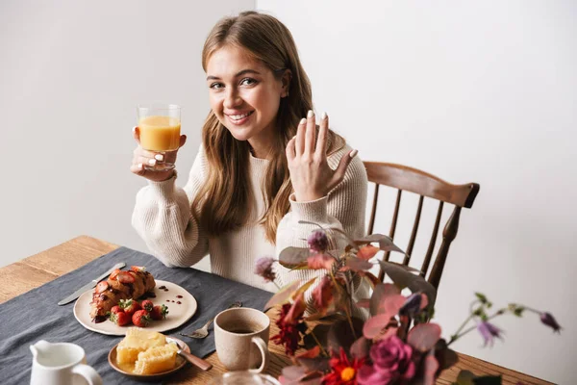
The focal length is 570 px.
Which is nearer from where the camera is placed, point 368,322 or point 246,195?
point 368,322

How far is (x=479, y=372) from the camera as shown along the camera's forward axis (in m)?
1.07

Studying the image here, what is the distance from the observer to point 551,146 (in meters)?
2.03

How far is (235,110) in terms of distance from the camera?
4.88 ft

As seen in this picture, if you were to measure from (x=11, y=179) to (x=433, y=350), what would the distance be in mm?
2410

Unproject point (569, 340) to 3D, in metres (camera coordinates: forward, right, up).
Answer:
(2.13, 1.06, -0.56)

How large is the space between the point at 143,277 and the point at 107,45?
165 cm

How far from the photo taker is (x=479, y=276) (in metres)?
2.28

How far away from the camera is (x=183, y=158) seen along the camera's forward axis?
9.59 feet

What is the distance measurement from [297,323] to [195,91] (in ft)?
7.16

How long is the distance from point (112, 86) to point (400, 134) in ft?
4.42

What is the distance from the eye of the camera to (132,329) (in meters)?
1.04

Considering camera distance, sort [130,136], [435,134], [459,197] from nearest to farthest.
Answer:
[459,197] → [435,134] → [130,136]

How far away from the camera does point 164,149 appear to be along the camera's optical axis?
1.45m

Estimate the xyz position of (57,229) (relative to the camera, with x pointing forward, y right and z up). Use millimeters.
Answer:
(2721, -1112, -178)

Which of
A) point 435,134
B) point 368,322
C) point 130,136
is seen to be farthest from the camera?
point 130,136

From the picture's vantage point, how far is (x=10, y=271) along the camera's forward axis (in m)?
1.38

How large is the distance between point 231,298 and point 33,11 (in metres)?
1.77

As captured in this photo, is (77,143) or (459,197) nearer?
(459,197)

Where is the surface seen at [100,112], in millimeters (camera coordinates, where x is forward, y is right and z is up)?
(2654, -882, 376)

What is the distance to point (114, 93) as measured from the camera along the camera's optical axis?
8.74 feet

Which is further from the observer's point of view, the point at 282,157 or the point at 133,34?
the point at 133,34

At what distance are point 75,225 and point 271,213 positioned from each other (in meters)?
1.54
